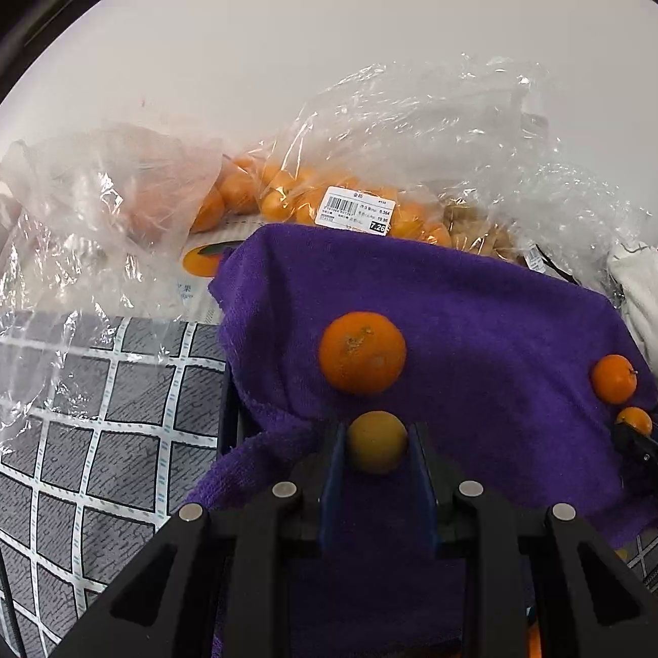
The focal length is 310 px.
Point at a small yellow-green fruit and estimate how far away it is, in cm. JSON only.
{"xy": [376, 435], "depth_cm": 11.9}
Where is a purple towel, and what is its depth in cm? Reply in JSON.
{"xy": [505, 343], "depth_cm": 21.2}
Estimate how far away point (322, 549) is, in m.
0.07
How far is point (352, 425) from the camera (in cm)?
12.5
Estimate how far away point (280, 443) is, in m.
0.11
